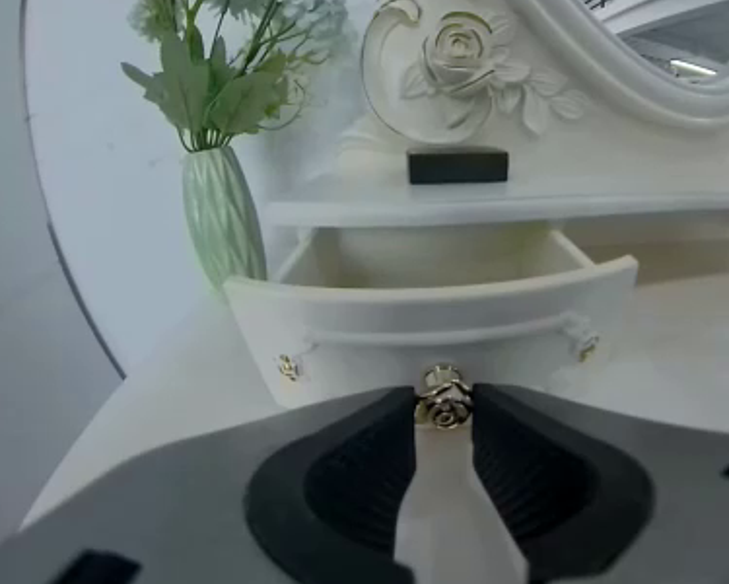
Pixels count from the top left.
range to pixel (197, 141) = 18.3 cm.
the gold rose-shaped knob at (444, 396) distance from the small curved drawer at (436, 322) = 2.8 cm.
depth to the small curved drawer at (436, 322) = 10.2 cm.
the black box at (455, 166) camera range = 15.4 cm.
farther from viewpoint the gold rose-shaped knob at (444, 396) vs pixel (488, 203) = Pixel (488, 203).
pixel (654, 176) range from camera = 19.0 cm.
